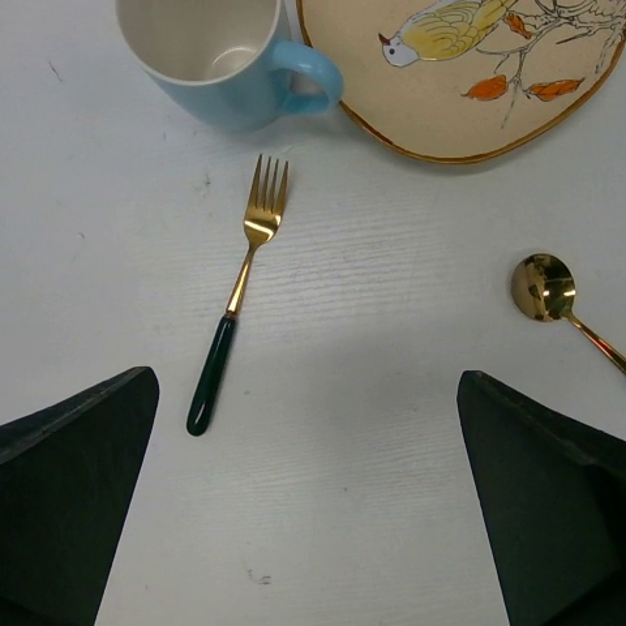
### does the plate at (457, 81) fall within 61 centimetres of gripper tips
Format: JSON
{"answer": true}

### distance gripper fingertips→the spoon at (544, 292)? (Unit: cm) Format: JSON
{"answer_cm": 22.0}

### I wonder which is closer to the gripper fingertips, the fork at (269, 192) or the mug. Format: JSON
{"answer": "fork"}

